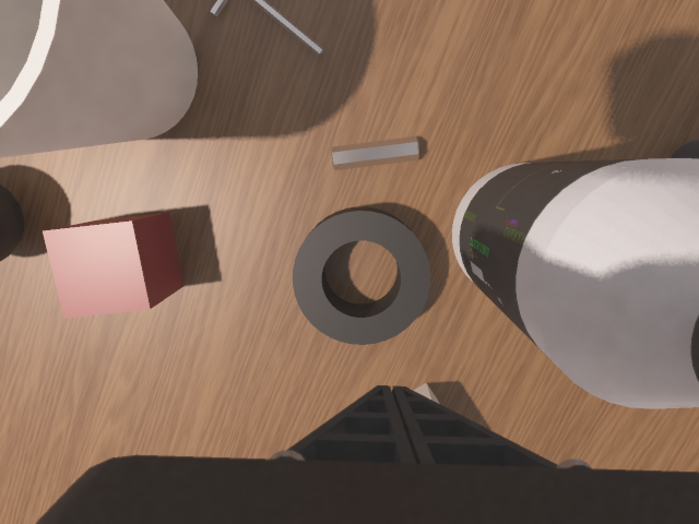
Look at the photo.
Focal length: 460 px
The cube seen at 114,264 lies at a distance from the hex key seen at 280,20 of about 11.4 cm.
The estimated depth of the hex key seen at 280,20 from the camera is 17.9 cm.
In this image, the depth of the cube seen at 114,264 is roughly 16.9 cm.
